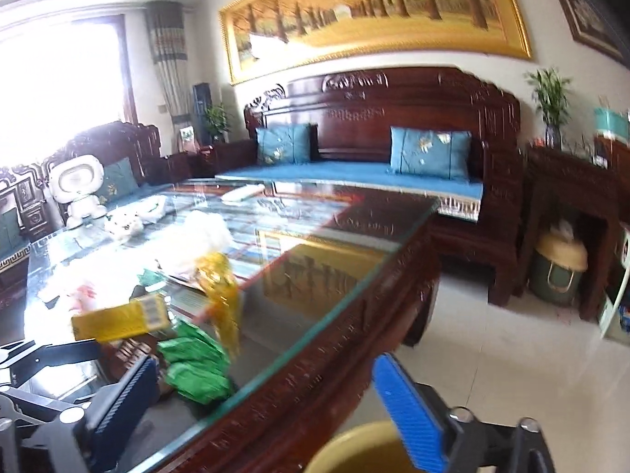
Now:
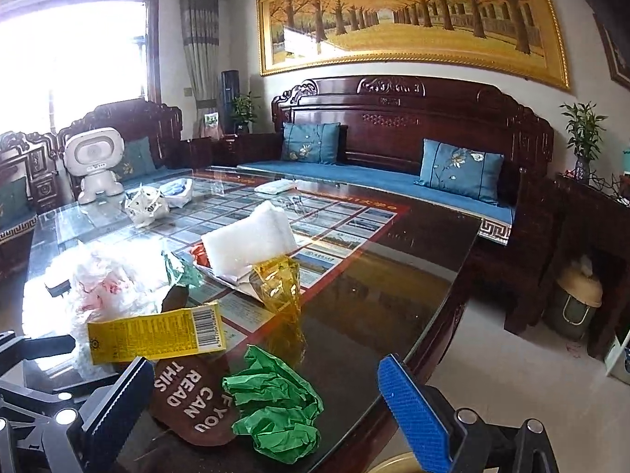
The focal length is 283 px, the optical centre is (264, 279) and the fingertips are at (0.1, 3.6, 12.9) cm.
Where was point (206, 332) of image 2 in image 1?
[152, 314]
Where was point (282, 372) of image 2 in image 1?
[201, 337]
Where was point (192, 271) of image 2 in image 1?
[150, 273]
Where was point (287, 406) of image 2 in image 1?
[205, 362]
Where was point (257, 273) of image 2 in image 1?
[198, 269]
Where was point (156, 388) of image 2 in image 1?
[119, 358]
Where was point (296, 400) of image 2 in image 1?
[210, 356]
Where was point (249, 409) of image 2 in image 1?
[175, 364]
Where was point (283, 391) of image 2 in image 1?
[202, 351]
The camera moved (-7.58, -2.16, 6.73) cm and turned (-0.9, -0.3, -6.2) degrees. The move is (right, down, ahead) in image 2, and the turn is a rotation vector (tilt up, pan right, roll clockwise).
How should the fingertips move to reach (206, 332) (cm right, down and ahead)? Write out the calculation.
Same point in image 1: (152, 314)
Lens distortion: too large to triangulate
Estimated depth ≈ 22.2 cm
Right of the camera ≈ -4.6 cm
Down from the camera ≈ 4.3 cm
From the fingertips = (right, down, depth) − fingertips = (-4.6, 4.3, 22.2) − (0.1, 3.6, 12.9) = (-4.7, 0.7, 9.3) cm
If I closed now, would that point be between the fingertips? no
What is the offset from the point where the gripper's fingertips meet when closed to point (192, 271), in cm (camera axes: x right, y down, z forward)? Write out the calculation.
Same point in image 1: (150, 273)
Lens distortion: too large to triangulate
Estimated depth ≈ 30.0 cm
Right of the camera ≈ -7.8 cm
Down from the camera ≈ -0.8 cm
From the fingertips = (right, down, depth) − fingertips = (-7.8, -0.8, 30.0) − (0.1, 3.6, 12.9) = (-7.9, -4.4, 17.1) cm
If I closed now, would that point be between the fingertips? no
